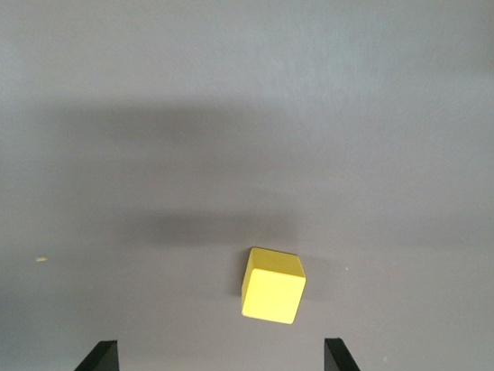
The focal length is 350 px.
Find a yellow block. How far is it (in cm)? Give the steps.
Position in the image: (273, 284)
Edge pixels: (267, 319), (279, 252)
Apparent size = √((279 - 267)² + (319 - 252)²) = 68 px
Actual size ≈ 6.6 cm
Distance from the camera = focal length × actual size / apparent size = 350 × 6.6 / 68 = 34.0 cm
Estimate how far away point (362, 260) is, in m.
0.359
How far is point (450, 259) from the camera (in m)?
0.358
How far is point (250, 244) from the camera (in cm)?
35.2
